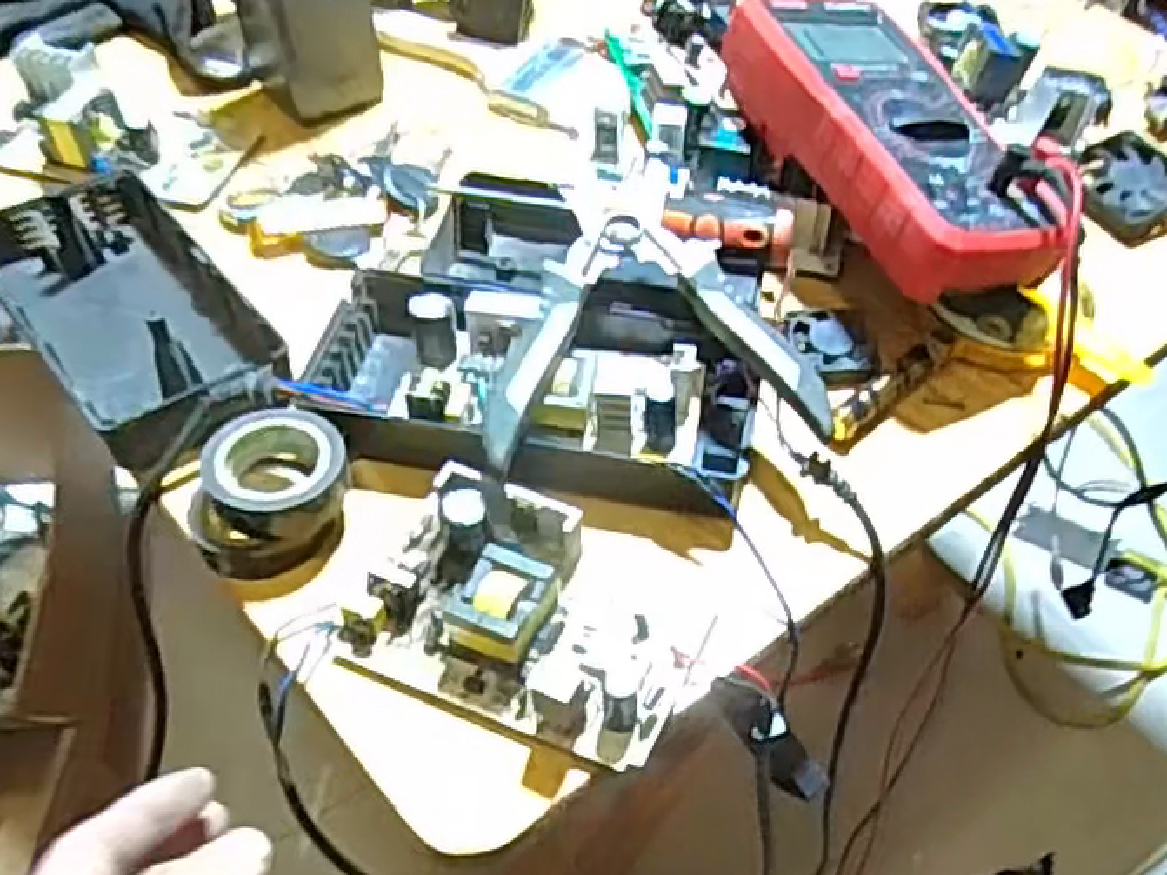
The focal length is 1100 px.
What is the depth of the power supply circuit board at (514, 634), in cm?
39.5
